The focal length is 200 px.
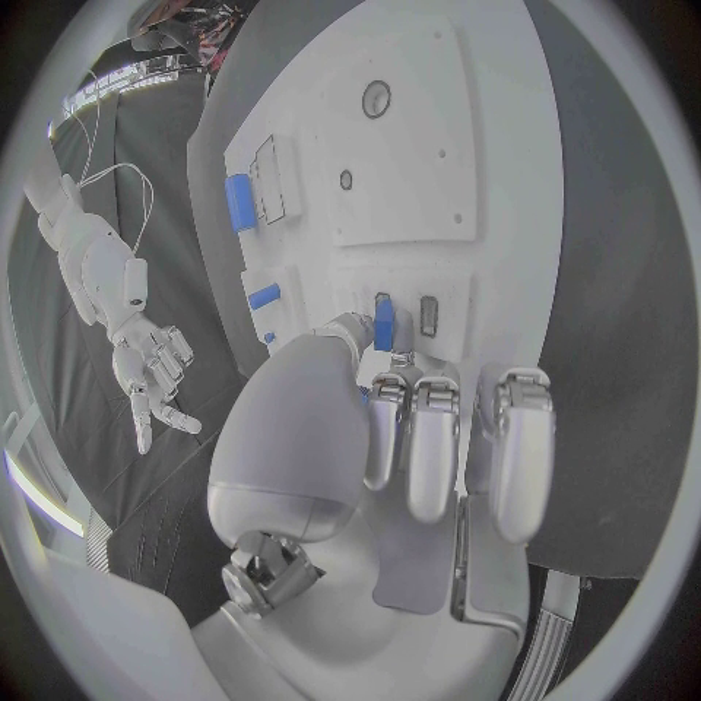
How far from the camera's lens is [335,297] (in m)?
0.17

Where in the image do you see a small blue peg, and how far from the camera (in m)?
[384,323], 0.119 m

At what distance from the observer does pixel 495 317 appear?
0.10 meters

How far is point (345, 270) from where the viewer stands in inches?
5.85

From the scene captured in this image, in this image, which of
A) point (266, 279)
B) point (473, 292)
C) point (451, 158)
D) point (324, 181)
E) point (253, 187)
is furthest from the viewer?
point (266, 279)

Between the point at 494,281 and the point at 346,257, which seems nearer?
the point at 494,281

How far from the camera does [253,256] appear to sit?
0.792 feet

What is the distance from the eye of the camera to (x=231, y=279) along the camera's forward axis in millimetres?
361

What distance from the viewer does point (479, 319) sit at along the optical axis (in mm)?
103

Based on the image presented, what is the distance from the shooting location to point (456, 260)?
0.327 feet

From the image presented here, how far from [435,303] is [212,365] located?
1216mm

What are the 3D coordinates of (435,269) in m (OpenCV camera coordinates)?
(0.048, -0.039, 0.107)

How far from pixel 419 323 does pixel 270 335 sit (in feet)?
0.67

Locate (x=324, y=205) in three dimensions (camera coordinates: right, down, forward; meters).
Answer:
(-0.024, -0.093, 0.139)

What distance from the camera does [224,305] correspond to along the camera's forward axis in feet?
1.54

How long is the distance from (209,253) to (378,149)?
0.50 meters

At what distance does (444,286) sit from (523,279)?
4.5 cm

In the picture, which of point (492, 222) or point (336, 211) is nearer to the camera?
point (492, 222)
